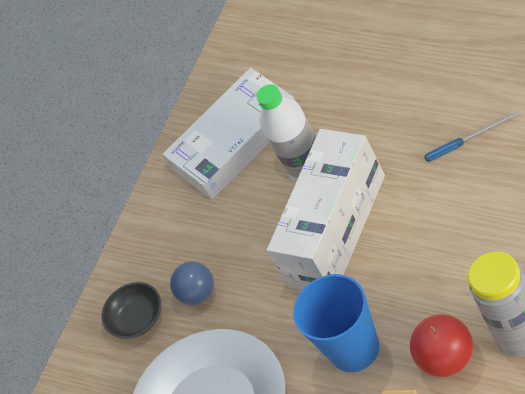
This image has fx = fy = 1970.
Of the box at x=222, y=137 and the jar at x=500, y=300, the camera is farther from the box.
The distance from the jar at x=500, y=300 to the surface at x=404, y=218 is 0.30 m.
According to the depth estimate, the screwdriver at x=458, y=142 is 2.53 m from the camera.
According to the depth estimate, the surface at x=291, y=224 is 2.44 m from the camera.
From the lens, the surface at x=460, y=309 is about 2.41 m away.
